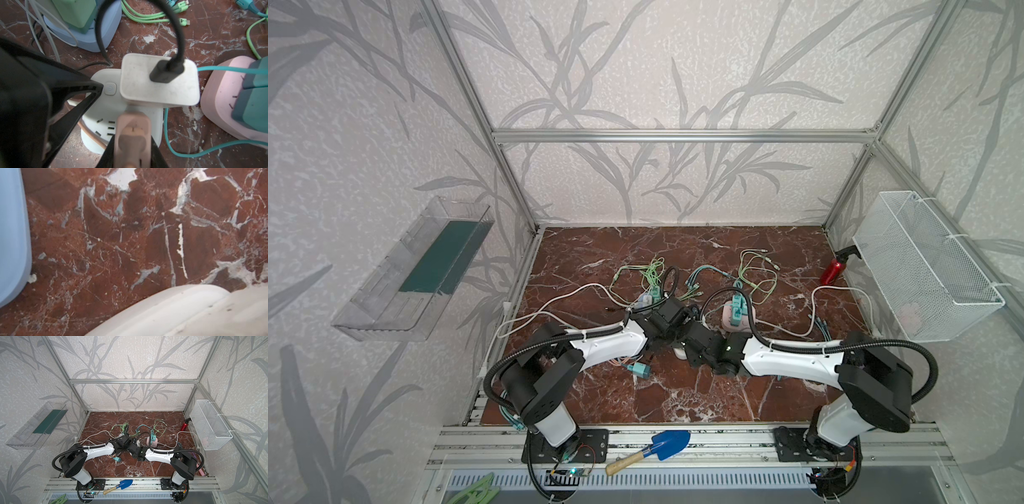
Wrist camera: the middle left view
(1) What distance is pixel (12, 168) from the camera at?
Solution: Approximately 0.091 m.
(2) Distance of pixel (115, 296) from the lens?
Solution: 0.129 m or so.
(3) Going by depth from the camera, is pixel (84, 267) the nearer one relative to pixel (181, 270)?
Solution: Yes
